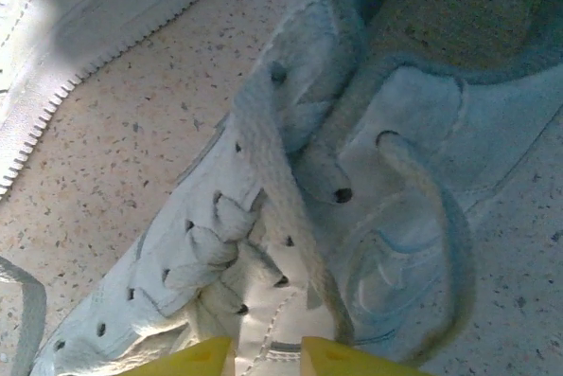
**If the hand keeps moving straight where it points, how far until the fingertips are level with the shoe near (50, 38) in centimetres? Number only.**
10.4

**Gripper vs the shoe near (50, 38) in the camera picture: move up or move down to point straight at it?**
up

**How should I move, left or right, to get my gripper in line with the shoe near (50, 38)?**
left

